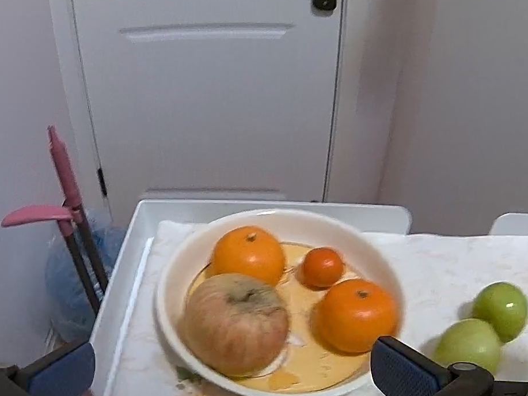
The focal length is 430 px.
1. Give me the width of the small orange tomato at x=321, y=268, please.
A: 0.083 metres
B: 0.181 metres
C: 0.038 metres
C
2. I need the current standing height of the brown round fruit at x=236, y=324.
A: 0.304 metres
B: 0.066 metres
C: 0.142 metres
B
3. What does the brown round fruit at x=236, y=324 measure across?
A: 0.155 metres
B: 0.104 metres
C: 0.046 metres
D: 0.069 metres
D
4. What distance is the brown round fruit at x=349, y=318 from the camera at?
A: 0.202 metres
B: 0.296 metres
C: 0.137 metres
B
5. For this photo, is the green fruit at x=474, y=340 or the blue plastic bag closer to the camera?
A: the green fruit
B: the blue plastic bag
A
